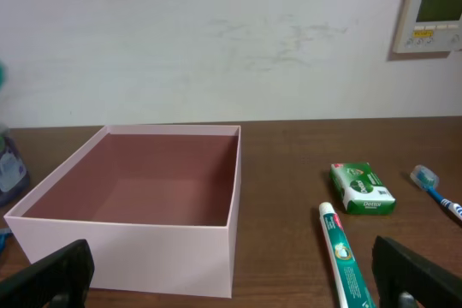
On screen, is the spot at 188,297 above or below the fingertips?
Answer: below
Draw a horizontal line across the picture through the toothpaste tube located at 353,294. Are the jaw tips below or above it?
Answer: above
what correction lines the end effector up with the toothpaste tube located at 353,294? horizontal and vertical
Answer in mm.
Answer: 113 right, 143 down
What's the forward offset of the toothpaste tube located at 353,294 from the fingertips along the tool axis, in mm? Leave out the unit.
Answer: 98
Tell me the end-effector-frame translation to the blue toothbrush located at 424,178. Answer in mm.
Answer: 280 right, 123 down, 269 forward
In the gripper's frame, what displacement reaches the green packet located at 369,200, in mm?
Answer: 175 right, 122 down, 213 forward
